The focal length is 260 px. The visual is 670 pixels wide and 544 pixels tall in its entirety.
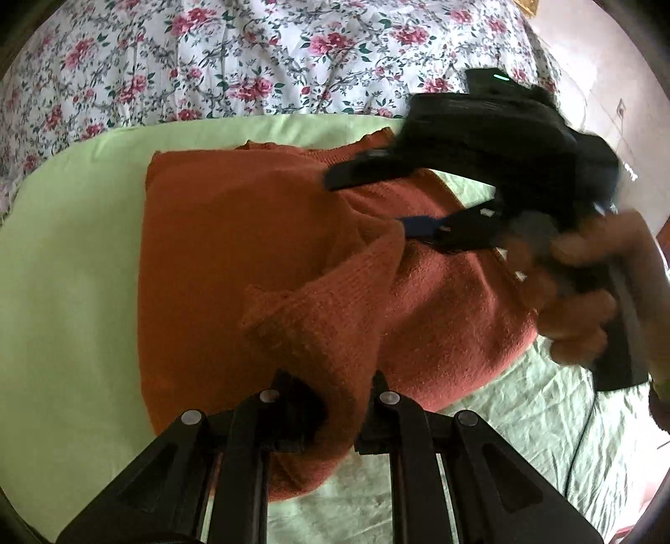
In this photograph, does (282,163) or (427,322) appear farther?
(282,163)

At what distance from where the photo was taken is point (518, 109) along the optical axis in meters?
0.07

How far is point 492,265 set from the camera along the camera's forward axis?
0.20 m

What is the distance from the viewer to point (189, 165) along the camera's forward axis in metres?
0.18

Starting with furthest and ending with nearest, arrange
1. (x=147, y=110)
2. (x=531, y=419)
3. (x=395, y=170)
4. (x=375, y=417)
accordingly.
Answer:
(x=147, y=110) → (x=531, y=419) → (x=395, y=170) → (x=375, y=417)

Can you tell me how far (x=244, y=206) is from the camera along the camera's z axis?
0.537 ft

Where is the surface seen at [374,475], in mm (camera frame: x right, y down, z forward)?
(28, 124, 129)

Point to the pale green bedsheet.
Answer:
(63, 272)

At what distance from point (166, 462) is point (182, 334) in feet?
0.32

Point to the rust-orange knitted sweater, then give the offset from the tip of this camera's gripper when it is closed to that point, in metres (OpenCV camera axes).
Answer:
(235, 251), offset (-0.059, -0.053, 0.023)

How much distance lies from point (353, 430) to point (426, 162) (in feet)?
0.39

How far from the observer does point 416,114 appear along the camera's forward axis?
0.294ft

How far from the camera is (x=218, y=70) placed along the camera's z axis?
0.21 meters

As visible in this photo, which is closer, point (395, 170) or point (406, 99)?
point (395, 170)

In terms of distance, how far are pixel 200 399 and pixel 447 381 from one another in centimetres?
15.0

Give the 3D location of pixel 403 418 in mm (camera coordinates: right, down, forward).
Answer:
(21, 40, 65)

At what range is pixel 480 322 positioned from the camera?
0.17 metres

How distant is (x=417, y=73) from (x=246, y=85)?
23.1 cm

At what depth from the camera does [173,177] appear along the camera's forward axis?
175 millimetres
